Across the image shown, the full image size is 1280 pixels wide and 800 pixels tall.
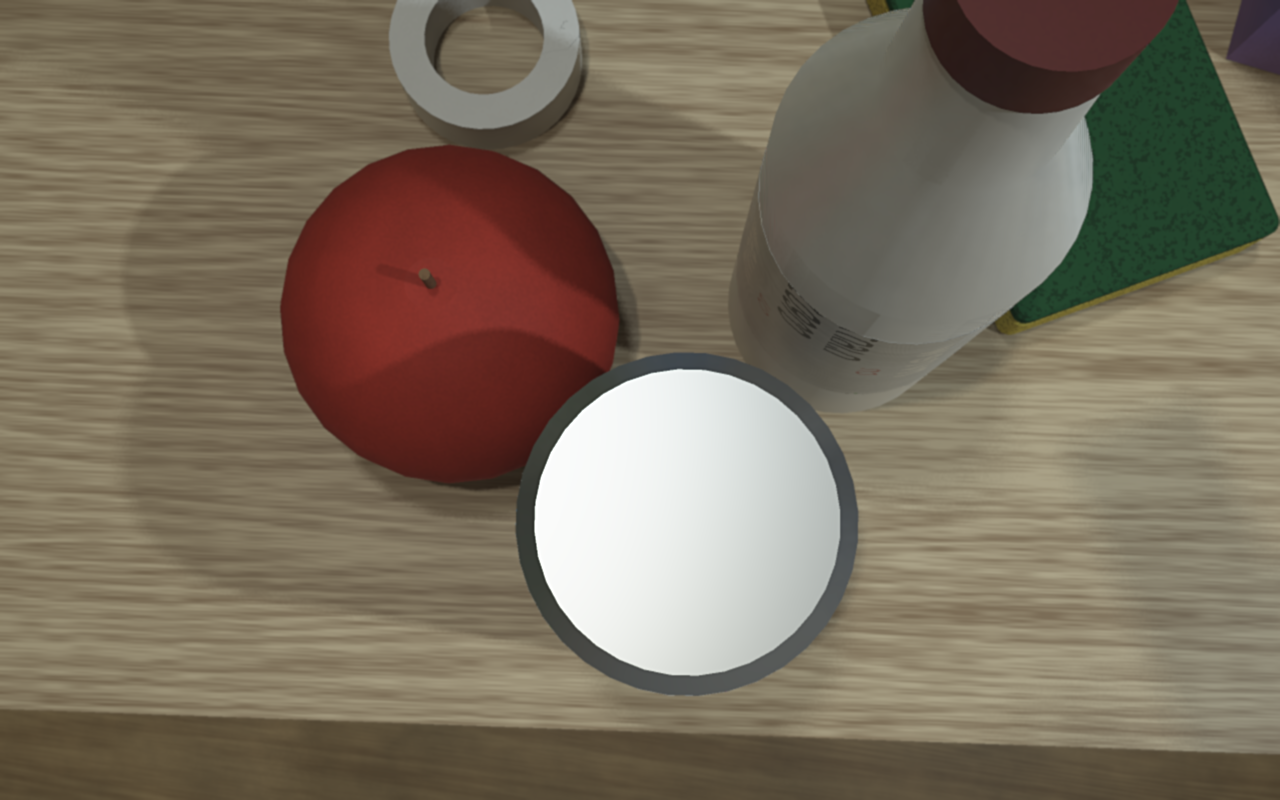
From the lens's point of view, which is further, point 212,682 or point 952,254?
point 212,682

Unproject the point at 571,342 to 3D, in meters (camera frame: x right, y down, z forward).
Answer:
(-0.016, -0.013, 0.358)

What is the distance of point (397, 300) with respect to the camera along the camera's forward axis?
34.7 cm

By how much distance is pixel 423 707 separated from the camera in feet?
1.345

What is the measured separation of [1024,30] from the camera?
193 millimetres

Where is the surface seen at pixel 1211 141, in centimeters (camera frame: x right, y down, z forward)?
(14.9, -6.7, 40.4)

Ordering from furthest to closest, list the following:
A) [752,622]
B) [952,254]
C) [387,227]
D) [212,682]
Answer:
[212,682] > [387,227] > [752,622] > [952,254]

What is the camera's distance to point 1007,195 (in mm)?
248

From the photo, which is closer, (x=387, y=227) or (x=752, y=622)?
(x=752, y=622)

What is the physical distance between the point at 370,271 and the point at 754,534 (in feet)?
0.370

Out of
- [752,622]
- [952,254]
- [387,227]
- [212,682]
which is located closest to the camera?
[952,254]

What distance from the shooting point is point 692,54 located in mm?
433

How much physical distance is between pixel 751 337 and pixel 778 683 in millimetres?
94

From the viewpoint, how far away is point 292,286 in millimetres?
363

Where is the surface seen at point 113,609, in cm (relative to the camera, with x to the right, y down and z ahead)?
(-14.0, 5.6, 41.3)

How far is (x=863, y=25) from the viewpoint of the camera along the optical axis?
10.96 inches

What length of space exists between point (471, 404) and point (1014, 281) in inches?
5.16

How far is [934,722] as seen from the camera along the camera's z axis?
16.11 inches

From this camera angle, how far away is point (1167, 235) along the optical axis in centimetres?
40.1

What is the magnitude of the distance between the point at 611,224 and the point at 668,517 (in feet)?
0.493

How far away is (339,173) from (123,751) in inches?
33.21

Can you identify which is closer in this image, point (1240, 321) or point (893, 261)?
point (893, 261)

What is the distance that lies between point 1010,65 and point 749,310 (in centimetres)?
17.7
